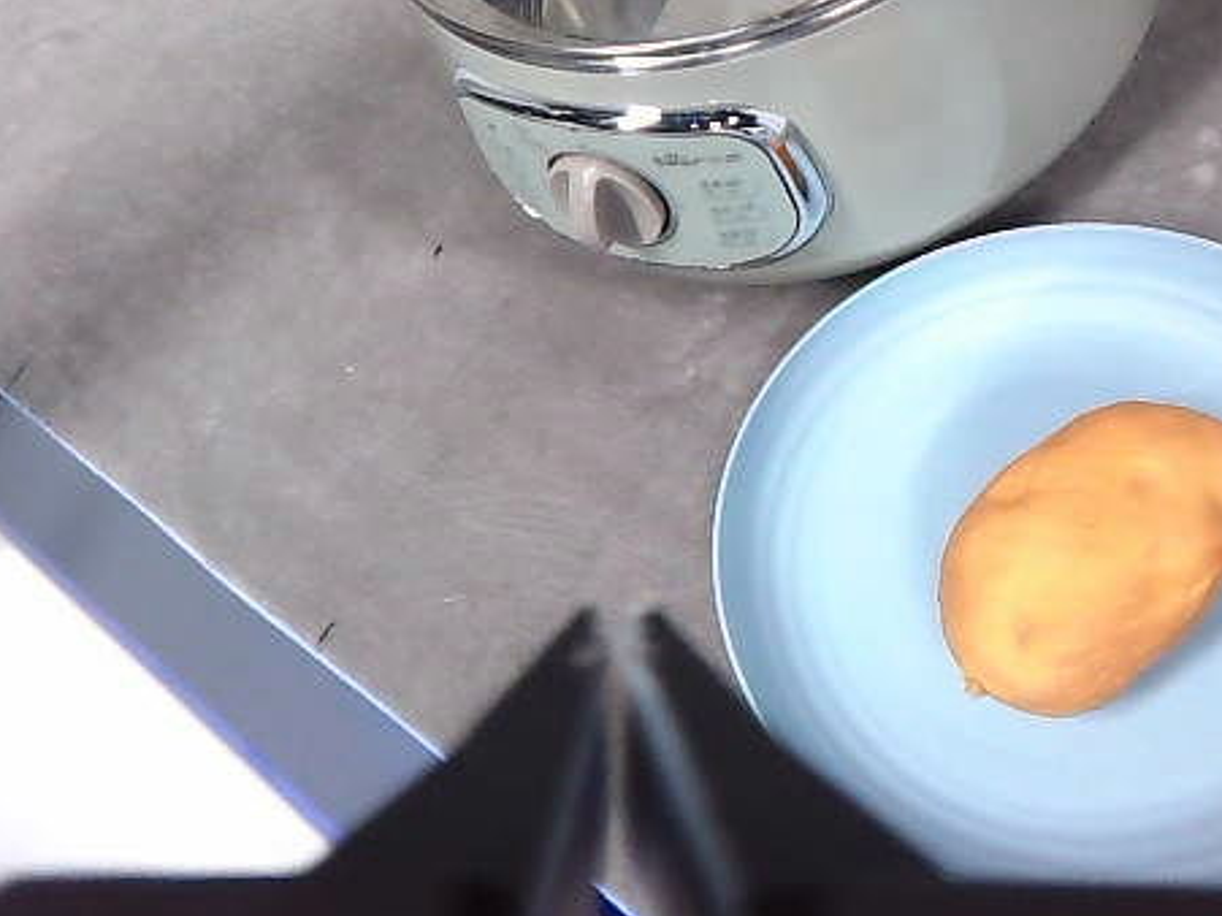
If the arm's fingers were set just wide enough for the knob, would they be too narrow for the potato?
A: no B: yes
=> B
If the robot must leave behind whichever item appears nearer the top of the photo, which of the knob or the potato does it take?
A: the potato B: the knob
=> A
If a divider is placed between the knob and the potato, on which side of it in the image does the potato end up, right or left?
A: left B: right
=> B
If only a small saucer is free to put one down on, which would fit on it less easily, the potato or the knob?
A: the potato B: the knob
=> A
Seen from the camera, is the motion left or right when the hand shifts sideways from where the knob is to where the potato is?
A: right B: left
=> A
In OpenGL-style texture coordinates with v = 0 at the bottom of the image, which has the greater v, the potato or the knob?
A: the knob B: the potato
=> A
